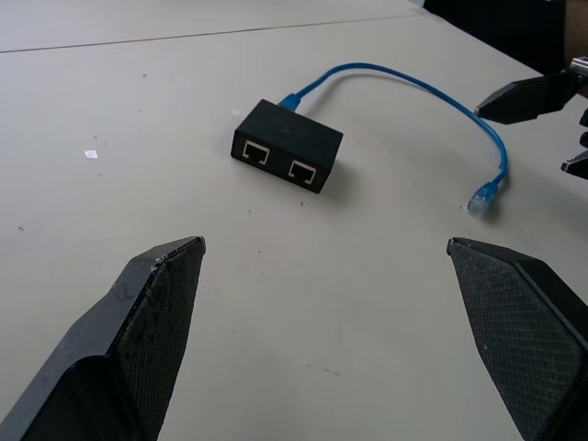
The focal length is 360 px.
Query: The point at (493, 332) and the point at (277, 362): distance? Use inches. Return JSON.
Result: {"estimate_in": 3}
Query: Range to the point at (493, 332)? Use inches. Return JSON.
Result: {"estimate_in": 3}
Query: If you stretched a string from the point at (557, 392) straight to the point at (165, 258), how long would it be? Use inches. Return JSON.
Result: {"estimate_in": 3}
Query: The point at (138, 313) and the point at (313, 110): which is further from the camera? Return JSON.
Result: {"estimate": "point at (313, 110)"}
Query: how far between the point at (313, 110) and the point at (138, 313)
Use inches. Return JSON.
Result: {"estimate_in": 10}
